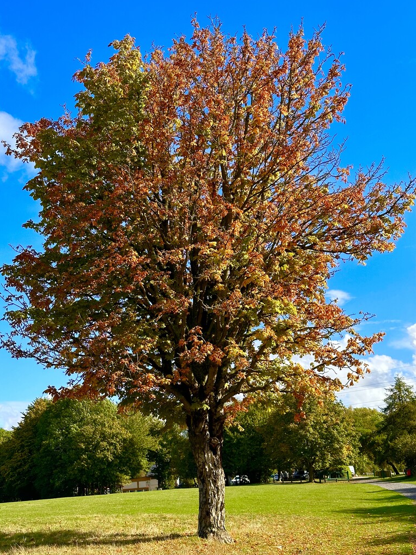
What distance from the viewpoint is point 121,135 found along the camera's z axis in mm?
13407

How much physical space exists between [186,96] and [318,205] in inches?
206

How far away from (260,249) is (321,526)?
12236 millimetres

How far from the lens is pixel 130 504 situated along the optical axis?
31.2 meters

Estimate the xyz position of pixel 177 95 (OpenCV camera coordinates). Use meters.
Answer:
(-0.90, -5.37, 12.94)

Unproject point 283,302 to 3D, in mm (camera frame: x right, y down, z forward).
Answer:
(2053, 692, 11971)

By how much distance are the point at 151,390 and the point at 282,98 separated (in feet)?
33.7

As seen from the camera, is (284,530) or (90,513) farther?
(90,513)

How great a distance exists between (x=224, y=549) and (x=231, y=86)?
46.2 feet

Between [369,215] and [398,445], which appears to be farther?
[398,445]

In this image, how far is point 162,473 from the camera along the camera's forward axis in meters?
76.4

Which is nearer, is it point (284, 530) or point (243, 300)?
point (243, 300)

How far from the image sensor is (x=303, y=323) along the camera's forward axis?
46.0ft

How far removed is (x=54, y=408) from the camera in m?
61.5

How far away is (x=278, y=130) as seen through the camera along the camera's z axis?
13.9 metres

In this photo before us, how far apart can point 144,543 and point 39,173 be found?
12427 millimetres

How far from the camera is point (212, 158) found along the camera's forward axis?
1339cm

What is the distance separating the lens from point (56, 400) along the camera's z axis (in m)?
12.7

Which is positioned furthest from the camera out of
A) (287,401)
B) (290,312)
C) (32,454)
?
(32,454)

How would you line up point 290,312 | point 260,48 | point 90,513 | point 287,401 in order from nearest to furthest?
point 290,312 < point 260,48 < point 287,401 < point 90,513

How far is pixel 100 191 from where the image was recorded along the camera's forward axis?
1355 centimetres

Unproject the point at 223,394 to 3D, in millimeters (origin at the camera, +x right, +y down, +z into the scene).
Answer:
(535, 4114, 15365)

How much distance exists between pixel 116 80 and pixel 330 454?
56660mm
